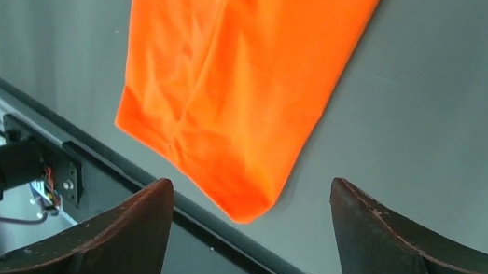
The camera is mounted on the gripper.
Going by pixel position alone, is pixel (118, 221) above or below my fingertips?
Below.
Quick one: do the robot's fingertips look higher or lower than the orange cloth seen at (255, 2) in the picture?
Lower.
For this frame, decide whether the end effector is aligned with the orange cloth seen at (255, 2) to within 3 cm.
Yes.
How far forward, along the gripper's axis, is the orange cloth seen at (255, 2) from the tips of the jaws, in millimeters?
161
